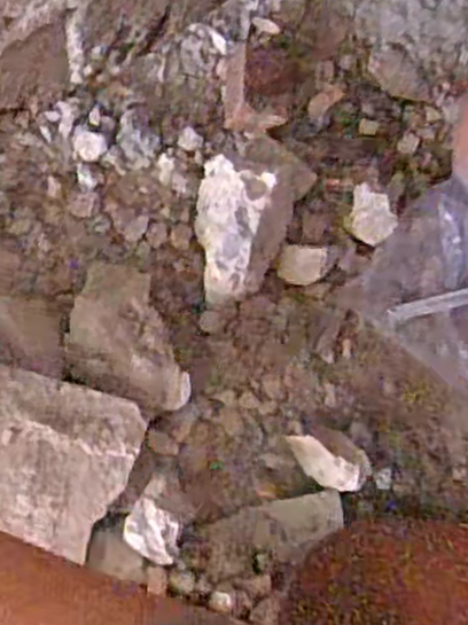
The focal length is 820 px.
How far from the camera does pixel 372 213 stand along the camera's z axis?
2.127ft

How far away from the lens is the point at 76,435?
1.801ft

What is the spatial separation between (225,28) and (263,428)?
335 mm

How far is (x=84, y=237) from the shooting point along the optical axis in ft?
2.127

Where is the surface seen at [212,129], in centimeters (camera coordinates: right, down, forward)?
(-1.8, -15.4, 67.4)

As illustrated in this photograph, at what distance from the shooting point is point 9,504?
0.544 m

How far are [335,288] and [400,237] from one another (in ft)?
0.217

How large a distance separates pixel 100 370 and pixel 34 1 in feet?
0.837

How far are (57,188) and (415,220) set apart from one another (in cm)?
28.9

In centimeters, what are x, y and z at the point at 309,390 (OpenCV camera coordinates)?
(5.5, 5.8, 65.2)

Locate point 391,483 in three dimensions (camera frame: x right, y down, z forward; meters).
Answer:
(0.112, 0.122, 0.638)

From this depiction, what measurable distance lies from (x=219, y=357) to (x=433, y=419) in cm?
16.8

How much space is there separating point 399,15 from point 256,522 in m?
0.445

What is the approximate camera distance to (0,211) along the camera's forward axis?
25.04 inches

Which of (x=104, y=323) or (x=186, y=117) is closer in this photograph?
(x=104, y=323)

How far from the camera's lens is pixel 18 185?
25.35 inches

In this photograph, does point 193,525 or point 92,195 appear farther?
point 92,195

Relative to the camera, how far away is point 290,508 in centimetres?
61.7

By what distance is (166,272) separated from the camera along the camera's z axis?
0.649 metres

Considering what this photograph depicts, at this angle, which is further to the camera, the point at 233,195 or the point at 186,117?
the point at 186,117

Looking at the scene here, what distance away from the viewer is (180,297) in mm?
644
